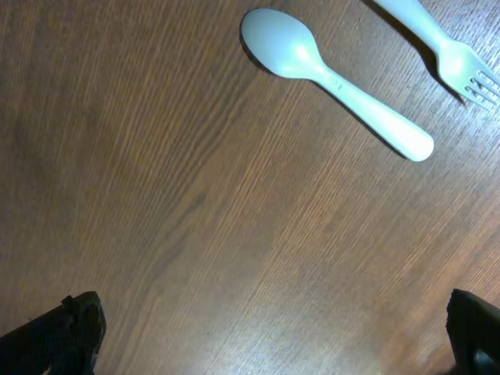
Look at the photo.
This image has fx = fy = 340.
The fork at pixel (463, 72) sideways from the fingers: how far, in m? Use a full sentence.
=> Measured left/right from the fingertips, the fork at pixel (463, 72) sits 0.13 m right.
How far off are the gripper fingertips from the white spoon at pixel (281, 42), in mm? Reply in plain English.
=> Straight-line range from the fingertips to the white spoon at pixel (281, 42): 169 mm.
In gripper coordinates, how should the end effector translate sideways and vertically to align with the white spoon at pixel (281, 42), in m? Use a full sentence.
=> To center the white spoon at pixel (281, 42) on the tool axis, the gripper moves 0.01 m right and 0.07 m up.
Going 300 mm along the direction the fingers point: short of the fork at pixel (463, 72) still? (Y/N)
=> N.
